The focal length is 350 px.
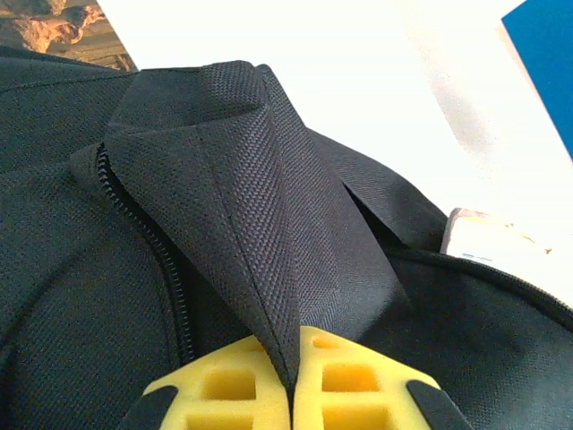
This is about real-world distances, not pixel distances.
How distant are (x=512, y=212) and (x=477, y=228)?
1.838 feet

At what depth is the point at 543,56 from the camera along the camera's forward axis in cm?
56.1

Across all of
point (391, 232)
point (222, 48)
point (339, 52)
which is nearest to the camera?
point (391, 232)

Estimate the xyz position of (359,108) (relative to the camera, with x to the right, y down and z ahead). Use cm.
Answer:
(10.9, -15.7, 53.2)

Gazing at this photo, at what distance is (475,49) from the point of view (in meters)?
0.626

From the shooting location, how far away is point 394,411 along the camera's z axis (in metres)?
0.057

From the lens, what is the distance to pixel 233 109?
0.325ft

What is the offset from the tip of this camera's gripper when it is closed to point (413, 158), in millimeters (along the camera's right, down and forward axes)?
(201, -123, 473)

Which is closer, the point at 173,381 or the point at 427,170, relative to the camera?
the point at 173,381

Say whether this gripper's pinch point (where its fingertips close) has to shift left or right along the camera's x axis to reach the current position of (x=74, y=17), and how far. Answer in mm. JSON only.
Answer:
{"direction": "left", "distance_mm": 209}

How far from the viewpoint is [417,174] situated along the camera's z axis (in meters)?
0.561

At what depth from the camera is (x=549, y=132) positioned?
0.589m

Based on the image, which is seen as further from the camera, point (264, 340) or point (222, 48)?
point (222, 48)

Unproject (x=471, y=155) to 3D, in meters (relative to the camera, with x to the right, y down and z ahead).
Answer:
(0.366, -0.114, 0.696)

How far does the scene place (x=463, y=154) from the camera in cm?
64.5

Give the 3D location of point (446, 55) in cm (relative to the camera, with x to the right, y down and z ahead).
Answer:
(30.3, -29.9, 66.5)

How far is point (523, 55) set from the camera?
22.78 inches

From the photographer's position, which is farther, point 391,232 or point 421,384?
point 391,232

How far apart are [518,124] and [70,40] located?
2.232 feet

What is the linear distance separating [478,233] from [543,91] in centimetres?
51.9

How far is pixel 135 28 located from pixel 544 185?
686mm

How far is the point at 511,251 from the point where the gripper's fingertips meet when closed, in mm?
179

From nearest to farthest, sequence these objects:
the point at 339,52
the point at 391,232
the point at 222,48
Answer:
the point at 391,232 < the point at 222,48 < the point at 339,52

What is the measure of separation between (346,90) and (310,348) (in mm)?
507

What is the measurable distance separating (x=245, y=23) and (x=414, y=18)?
398 mm

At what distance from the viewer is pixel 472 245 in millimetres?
210

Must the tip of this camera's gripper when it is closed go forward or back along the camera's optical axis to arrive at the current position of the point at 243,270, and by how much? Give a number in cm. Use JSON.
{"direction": "back", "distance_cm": 2.1}
